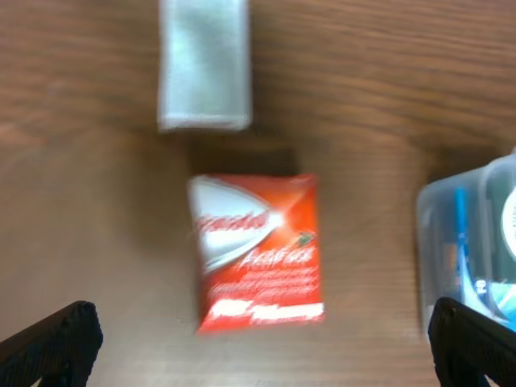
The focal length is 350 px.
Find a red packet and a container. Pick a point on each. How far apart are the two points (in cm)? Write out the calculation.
Red packet: pixel (252, 210), depth ≈ 18.9 cm
Container: pixel (505, 226), depth ≈ 18.3 cm
Offset in the image plane ≈ 13.5 cm
Depth offset = 18.9 - 18.3 = 0.6 cm
Total distance = √(offset in the image plane² + depth offset²) = √(13.5² + 0.6²) = 13.5 cm
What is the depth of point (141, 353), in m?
0.204
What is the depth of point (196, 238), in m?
0.217
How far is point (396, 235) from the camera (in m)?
0.237
